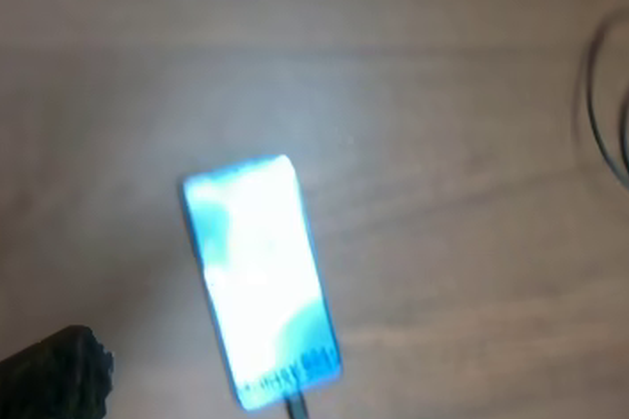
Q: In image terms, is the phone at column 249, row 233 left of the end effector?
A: yep
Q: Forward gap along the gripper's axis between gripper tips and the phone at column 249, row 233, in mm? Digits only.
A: 256
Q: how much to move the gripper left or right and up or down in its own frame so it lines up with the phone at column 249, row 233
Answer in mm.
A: 91 to the left; 150 down
